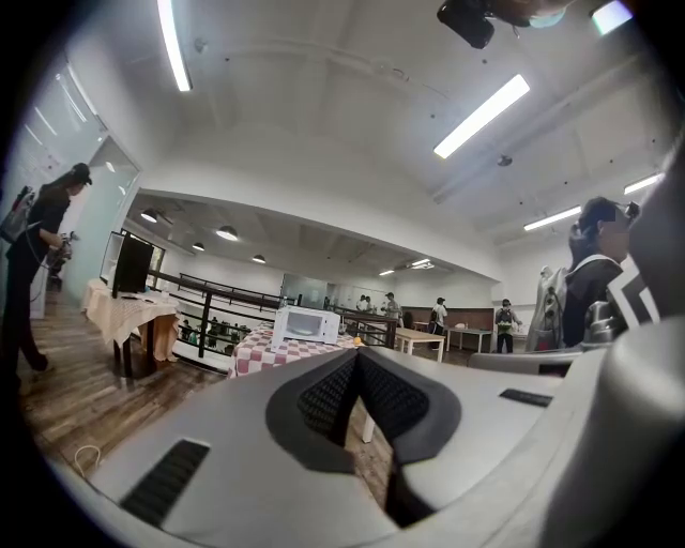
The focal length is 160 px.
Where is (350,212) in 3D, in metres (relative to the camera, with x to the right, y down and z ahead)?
(-0.008, -0.846, 2.319)

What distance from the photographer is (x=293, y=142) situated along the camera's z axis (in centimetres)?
207.4

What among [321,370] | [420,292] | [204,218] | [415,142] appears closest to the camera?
[321,370]

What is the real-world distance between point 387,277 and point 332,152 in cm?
414.2

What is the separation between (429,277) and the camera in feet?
17.789

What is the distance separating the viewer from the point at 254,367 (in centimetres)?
74.1

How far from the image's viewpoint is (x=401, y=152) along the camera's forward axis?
6.808 ft

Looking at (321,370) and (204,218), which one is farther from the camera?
(204,218)

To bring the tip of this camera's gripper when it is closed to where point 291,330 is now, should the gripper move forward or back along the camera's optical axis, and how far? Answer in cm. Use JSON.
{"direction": "forward", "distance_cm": 111.7}

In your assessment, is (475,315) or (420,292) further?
(420,292)

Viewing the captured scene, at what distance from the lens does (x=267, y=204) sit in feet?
6.412

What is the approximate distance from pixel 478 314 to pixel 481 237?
2.429 m

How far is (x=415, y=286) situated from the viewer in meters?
5.475

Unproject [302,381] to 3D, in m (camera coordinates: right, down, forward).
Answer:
(-0.022, 0.052, 0.064)

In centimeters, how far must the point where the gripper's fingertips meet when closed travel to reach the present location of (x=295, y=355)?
90.4

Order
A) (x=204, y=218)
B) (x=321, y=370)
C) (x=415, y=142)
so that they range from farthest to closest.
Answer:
(x=204, y=218) → (x=415, y=142) → (x=321, y=370)

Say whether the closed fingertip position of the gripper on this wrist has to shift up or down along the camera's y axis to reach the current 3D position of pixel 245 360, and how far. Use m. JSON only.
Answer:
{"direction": "down", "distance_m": 0.453}

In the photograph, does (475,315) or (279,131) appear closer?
(279,131)

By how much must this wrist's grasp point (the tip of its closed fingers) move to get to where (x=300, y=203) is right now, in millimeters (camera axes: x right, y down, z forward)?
(-715, -965, 1989)

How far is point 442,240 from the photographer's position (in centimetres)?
283.2

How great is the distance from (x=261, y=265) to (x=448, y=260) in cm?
526.3

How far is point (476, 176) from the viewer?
75.25 inches

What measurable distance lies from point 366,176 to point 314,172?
33.45 inches

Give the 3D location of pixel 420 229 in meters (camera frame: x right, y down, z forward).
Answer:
(1.219, -0.704, 2.689)

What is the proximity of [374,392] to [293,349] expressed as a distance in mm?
1027

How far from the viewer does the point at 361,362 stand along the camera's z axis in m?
0.098

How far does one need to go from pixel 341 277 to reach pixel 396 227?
3.113 metres
